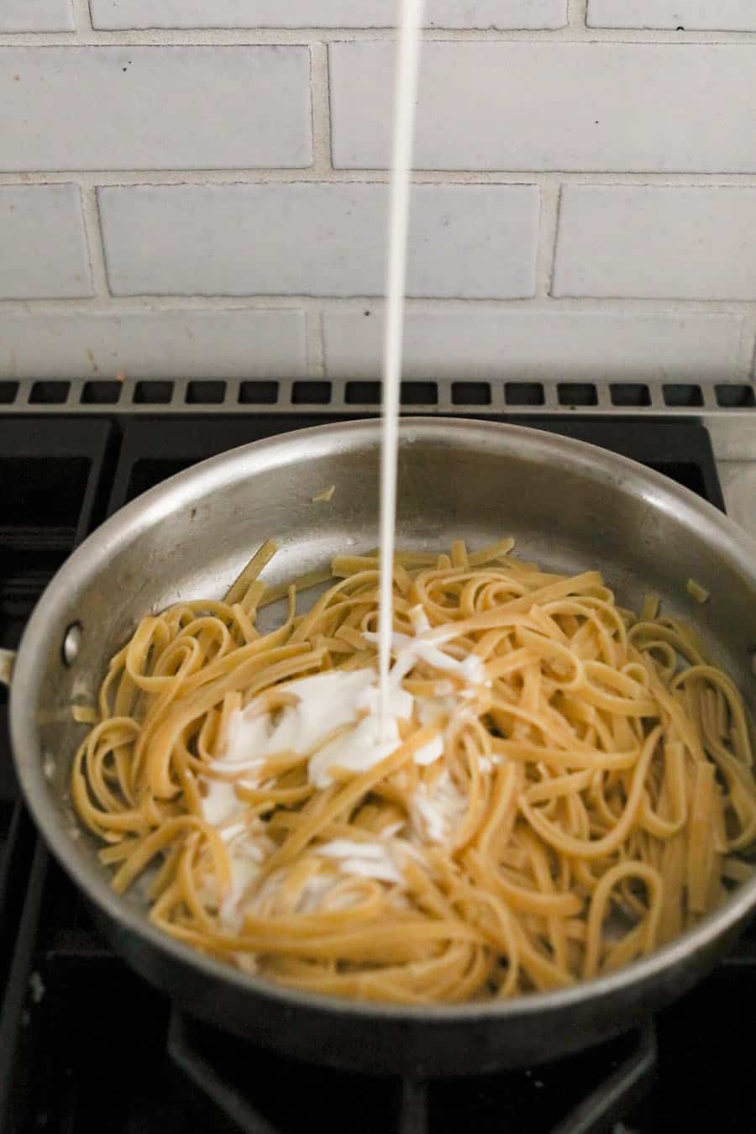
In the real scene, the white painted brick seen at (317, 240) and the surface at (221, 144) are separated by 0.062 meters, point to point.
Between the surface at (311, 527) and the surface at (754, 680), the distance is 0.205 meters.
The depth of the white painted brick seen at (317, 240) is 0.823 meters.
